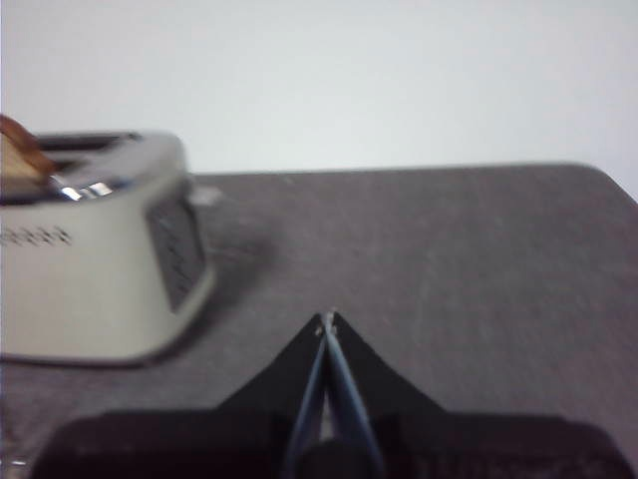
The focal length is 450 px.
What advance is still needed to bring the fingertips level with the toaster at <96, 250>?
Around 206 mm

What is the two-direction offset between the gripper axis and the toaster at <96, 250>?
172 mm to the left / 59 mm down

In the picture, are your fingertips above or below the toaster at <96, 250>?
Below

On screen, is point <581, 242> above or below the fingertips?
Above

